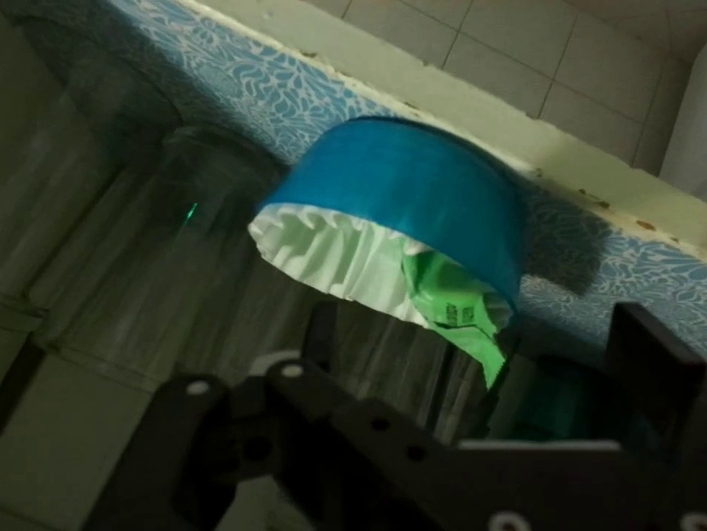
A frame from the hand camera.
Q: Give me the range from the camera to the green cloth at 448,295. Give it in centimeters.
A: Approx. 18.8 cm
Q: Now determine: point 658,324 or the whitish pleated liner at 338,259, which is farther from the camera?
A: The whitish pleated liner at 338,259
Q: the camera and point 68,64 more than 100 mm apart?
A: Yes
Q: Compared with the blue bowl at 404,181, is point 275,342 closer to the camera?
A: No
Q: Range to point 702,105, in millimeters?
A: Approx. 456 mm
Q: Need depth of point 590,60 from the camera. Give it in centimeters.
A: Approx. 57.0 cm
